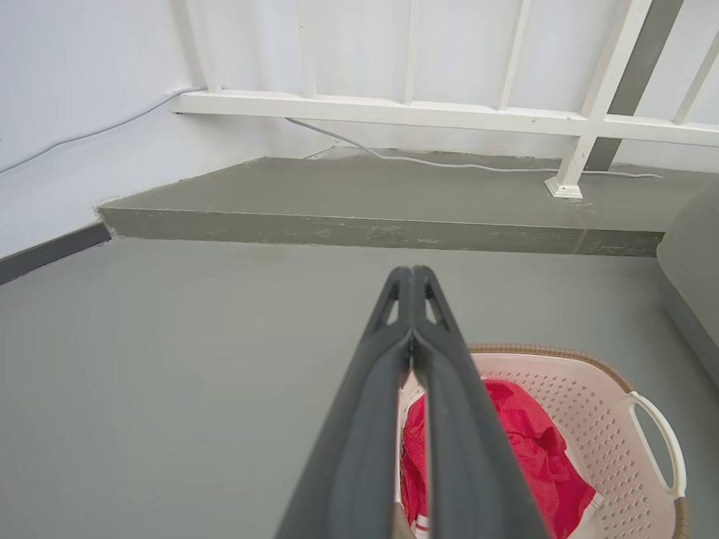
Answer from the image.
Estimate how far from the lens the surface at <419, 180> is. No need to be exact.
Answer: It's roughly 34 in from the lens.
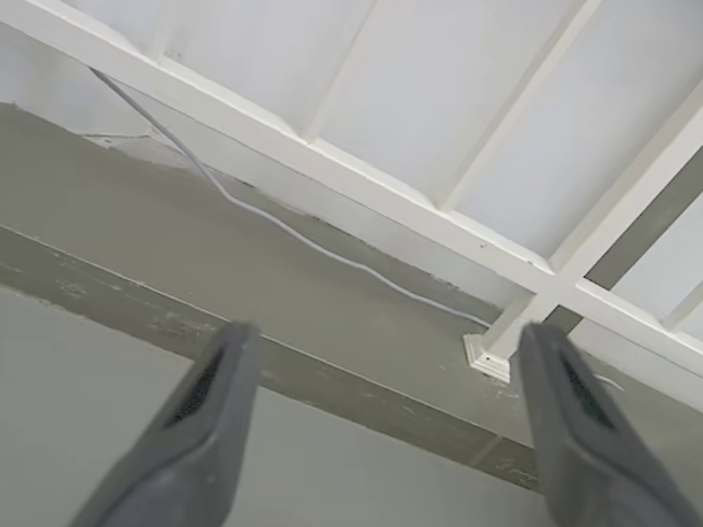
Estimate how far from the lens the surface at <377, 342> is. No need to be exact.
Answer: It's roughly 35 in from the lens.
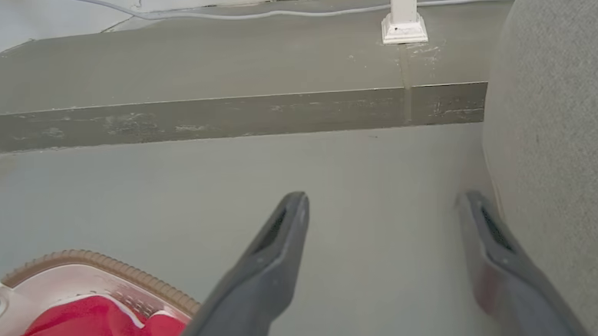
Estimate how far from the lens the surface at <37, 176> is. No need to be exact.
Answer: It's roughly 26 in from the lens.
